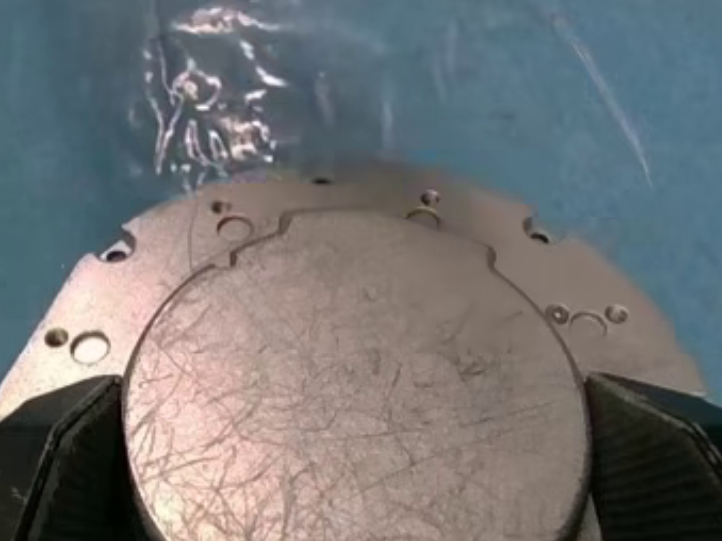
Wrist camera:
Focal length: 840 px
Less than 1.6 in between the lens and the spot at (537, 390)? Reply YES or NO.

NO.

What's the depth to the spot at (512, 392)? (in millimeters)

96 mm.

